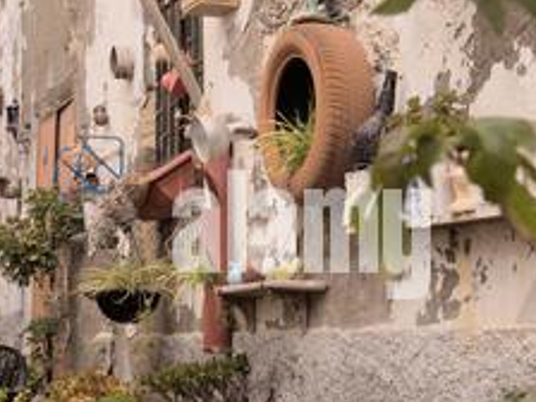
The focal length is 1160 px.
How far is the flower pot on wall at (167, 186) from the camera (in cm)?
522.3
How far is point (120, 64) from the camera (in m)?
6.12
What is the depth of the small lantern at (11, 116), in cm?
898.8
